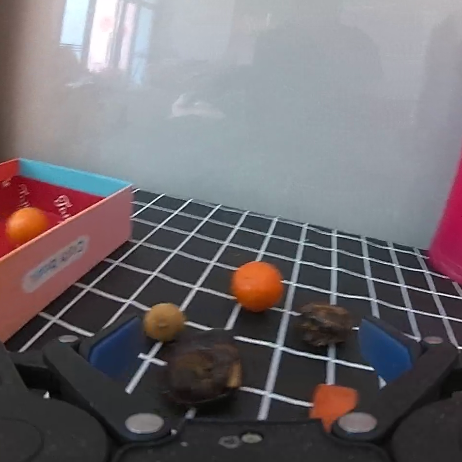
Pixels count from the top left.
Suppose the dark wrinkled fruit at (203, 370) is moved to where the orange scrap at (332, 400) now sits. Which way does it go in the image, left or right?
right
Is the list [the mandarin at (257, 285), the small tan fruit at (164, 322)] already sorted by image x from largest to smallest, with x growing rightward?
yes
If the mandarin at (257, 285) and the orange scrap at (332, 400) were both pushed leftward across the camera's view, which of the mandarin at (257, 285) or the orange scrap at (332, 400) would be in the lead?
the mandarin
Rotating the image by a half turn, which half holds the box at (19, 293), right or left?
right
